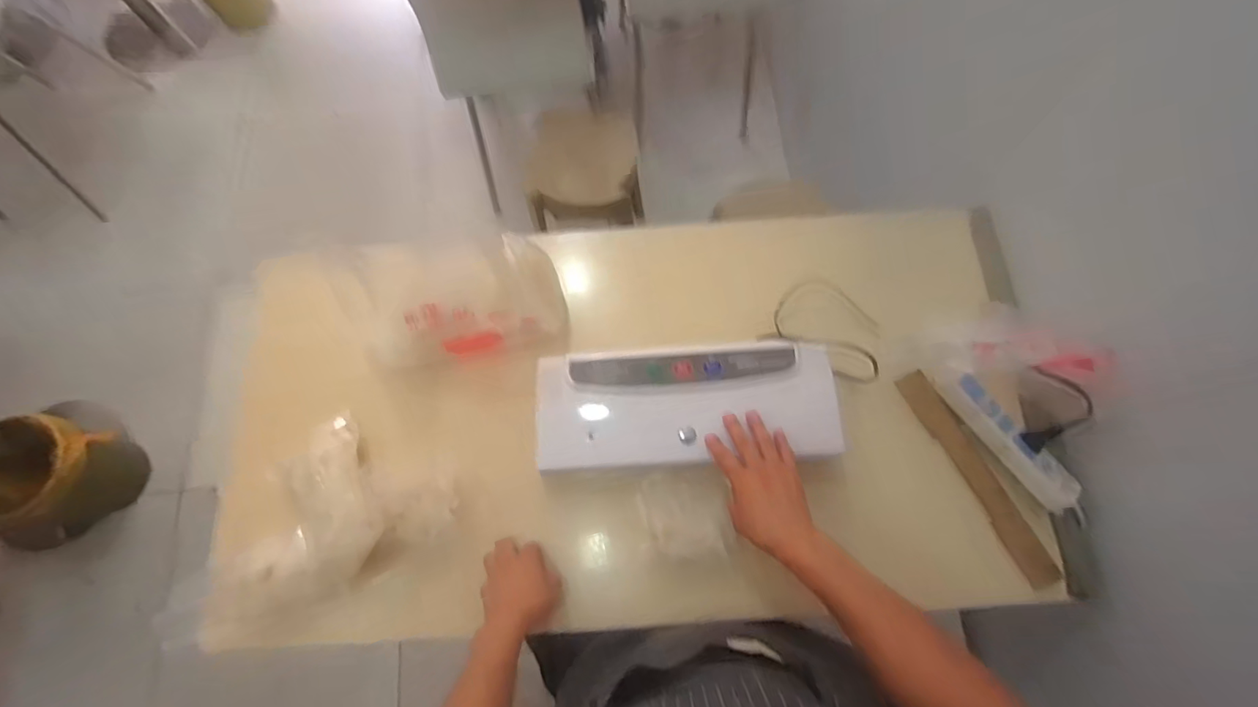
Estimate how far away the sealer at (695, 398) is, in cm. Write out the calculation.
Endpoints: (535, 414), (837, 396)
Physical size ≈ 37.7 cm
Size in pixels = √((837 - 535)² + (414 - 396)²) = 303 px
Focal length ≈ 540 px
Depth = focal length × physical size / size in pixels = 540 × 37.7 / 303 = 67.2 cm
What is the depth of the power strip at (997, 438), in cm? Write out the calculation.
Endpoints: (939, 370), (1075, 507)
Physical size ≈ 24.0 cm
Size in pixels = √((1075 - 939)² + (507 - 370)²) = 193 px
Depth = focal length × physical size / size in pixels = 540 × 24.0 / 193 = 67.2 cm
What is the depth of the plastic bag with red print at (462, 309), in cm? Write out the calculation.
Endpoints: (365, 321), (564, 293)
Physical size ≈ 26.3 cm
Size in pixels = √((564 - 365)² + (321 - 293)²) = 201 px
Depth = focal length × physical size / size in pixels = 540 × 26.3 / 201 = 70.7 cm
